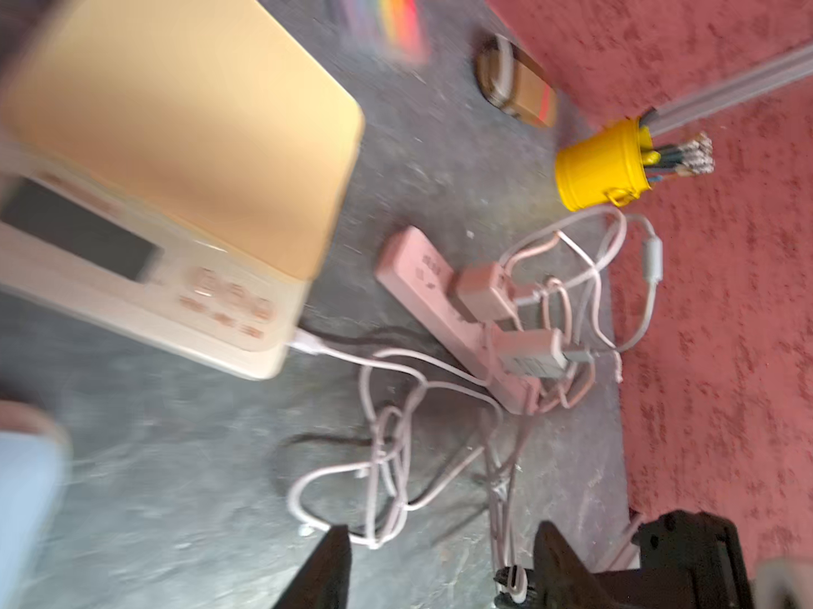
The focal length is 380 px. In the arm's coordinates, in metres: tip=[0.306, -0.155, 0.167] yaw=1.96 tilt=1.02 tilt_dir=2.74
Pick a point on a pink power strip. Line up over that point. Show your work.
Pink power strip: pixel (414, 271)
Going straight down, the gripper lands at: (214, 470)
Offset right in the picture ≈ 0.115 m
Offset up in the picture ≈ 0.122 m
Picture right, in the arm's axes = (cos(yaw), sin(yaw)) = (cos(1.96), sin(1.96)) = (-0.379, 0.925)
Picture up, in the arm's axes = (-sin(yaw), cos(yaw)) = (-0.925, -0.379)
Move = offset right * picture right + offset up * picture up = 0.115 * (-0.379, 0.925) + 0.122 * (-0.925, -0.379) = (-0.156, 0.060) m
Target = tip + move = (0.306, -0.155) + (-0.156, 0.060) = (0.150, -0.095) m
Length of the move = sqrt((-0.156)^2 + 0.060^2) = 0.167 m
Lined up already (within 0.02 m)? 0.167 >= 0.02, so no
